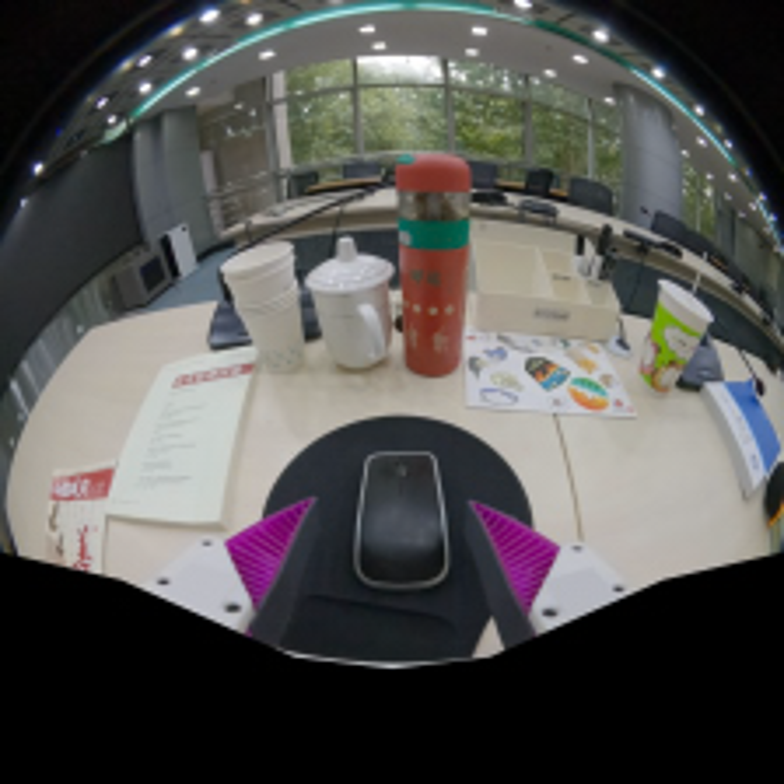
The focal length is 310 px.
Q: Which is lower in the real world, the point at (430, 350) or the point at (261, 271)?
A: the point at (430, 350)
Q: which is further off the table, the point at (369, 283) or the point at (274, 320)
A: the point at (369, 283)
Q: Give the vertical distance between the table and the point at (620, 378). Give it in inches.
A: 0.0 inches
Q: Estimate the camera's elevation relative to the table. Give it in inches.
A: 8.7 inches
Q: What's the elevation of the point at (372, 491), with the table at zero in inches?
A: 0.8 inches
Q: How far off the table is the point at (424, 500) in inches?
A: 0.8 inches
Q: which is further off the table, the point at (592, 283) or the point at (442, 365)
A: the point at (592, 283)
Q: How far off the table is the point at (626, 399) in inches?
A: 0.0 inches
